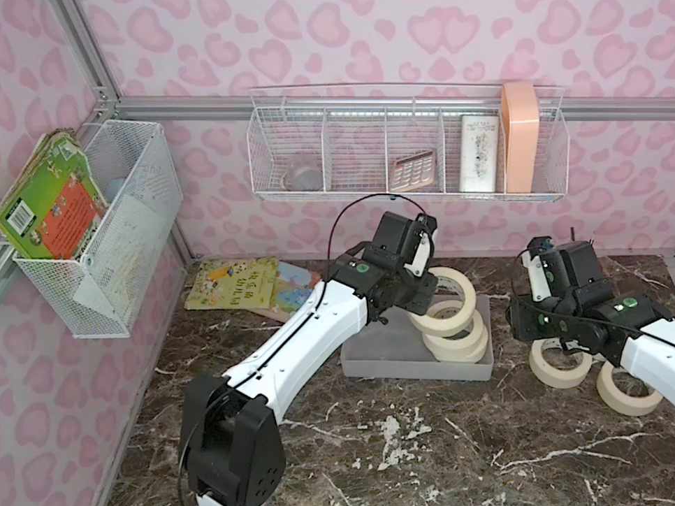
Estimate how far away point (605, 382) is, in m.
0.981
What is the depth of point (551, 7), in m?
0.865
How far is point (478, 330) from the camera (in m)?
1.009
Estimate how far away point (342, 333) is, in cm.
60.1
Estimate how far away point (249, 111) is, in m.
0.928
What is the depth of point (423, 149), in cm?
102.0
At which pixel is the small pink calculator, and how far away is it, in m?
(409, 172), 0.963 m
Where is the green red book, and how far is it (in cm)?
(51, 207), 73.0 cm
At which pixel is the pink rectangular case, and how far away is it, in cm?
(520, 102), 83.1 cm
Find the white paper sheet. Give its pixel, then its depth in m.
(126, 228), 0.878 m
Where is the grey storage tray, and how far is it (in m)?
(391, 347), 1.065 m
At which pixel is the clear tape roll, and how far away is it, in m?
(304, 172), 0.951 m
